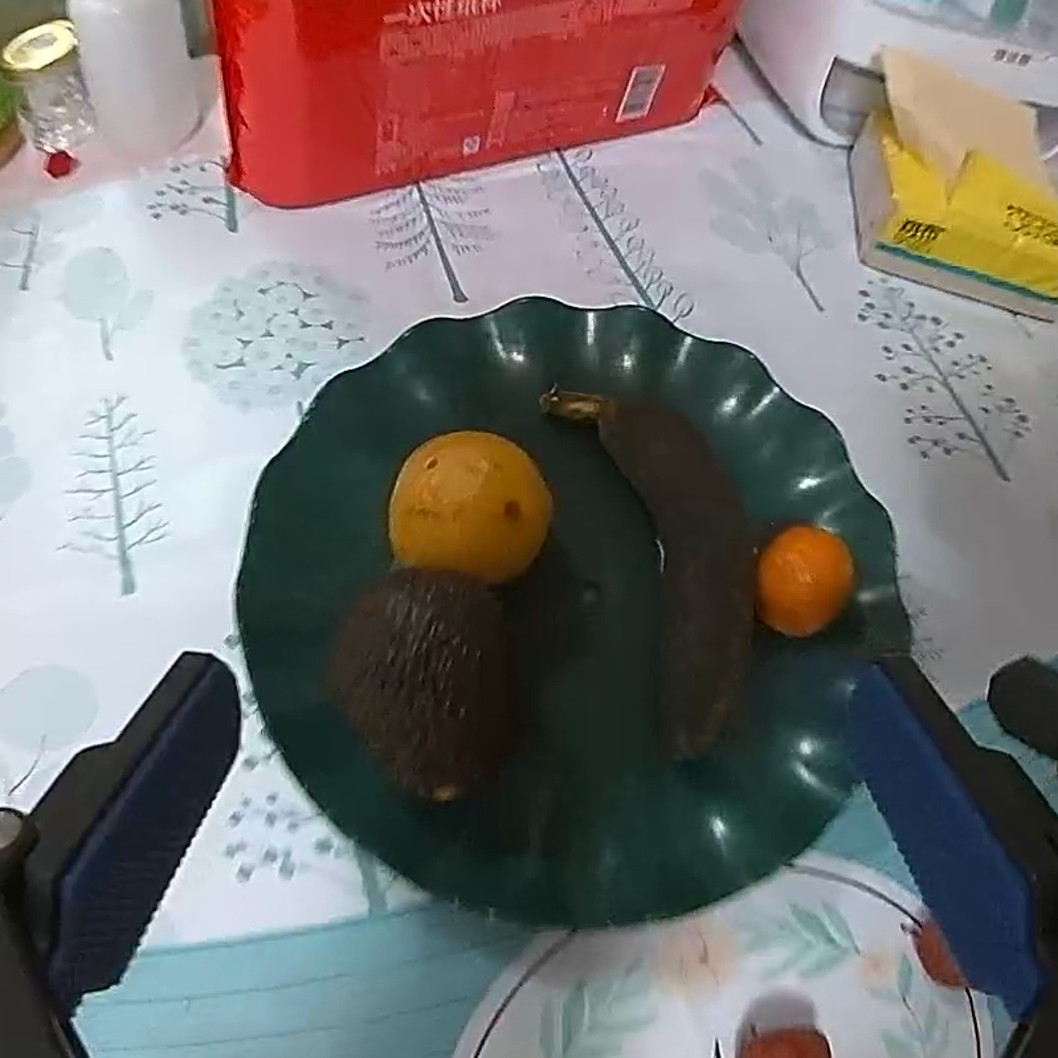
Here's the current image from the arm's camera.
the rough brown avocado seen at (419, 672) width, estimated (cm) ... 5.1
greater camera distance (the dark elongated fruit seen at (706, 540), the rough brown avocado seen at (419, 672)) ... dark elongated fruit
